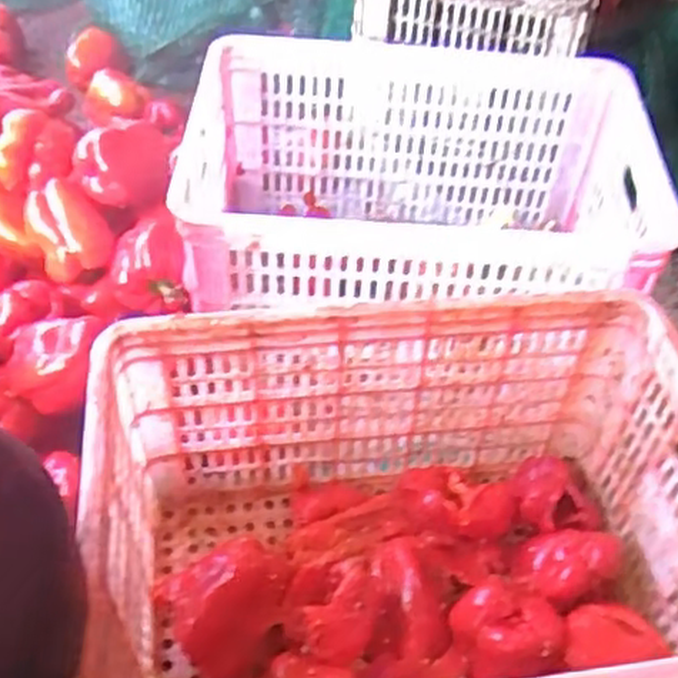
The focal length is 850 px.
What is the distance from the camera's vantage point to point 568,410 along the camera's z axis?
0.905 meters

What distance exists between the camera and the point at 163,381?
779mm

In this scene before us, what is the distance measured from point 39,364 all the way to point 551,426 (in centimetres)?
54.4

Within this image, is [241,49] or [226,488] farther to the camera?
[241,49]

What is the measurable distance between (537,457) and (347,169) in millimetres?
490

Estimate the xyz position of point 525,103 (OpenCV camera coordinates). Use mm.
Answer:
(246, -310, 1111)

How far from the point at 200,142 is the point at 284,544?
437 millimetres

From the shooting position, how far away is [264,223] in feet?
2.689

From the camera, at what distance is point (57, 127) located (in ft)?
3.509

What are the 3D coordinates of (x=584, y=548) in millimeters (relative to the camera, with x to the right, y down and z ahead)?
(231, 198, 789)

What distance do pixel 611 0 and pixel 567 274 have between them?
2.320 feet

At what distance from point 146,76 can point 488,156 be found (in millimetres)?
650

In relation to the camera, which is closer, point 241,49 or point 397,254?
point 397,254

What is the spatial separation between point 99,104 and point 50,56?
24.0cm

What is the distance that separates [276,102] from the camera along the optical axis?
43.72 inches

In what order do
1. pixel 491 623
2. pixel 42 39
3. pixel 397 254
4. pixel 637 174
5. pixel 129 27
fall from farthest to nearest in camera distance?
1. pixel 42 39
2. pixel 129 27
3. pixel 637 174
4. pixel 397 254
5. pixel 491 623

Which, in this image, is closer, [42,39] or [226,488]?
[226,488]

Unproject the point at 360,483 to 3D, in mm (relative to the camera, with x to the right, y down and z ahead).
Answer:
(24, 163, 951)

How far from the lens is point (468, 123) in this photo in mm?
1121

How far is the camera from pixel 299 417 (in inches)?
33.62

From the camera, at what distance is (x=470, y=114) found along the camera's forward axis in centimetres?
111.2

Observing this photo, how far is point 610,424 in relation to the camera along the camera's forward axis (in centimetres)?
86.7

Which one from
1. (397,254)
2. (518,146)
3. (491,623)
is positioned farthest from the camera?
(518,146)
